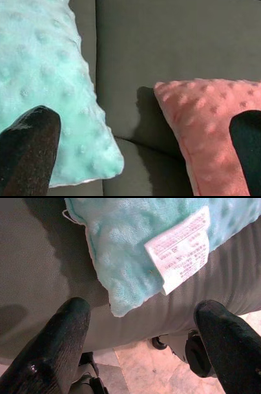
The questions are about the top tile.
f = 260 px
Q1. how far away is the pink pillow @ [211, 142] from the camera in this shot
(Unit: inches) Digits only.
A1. 9.5

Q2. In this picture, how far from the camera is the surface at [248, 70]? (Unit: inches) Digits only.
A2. 15.1

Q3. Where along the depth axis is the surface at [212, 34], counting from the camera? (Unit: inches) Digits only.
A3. 16.0

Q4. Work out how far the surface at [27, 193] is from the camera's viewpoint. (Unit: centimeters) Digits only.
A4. 7.0

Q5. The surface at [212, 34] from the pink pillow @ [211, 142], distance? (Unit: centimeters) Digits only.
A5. 22.1

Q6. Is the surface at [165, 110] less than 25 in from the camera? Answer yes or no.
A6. Yes

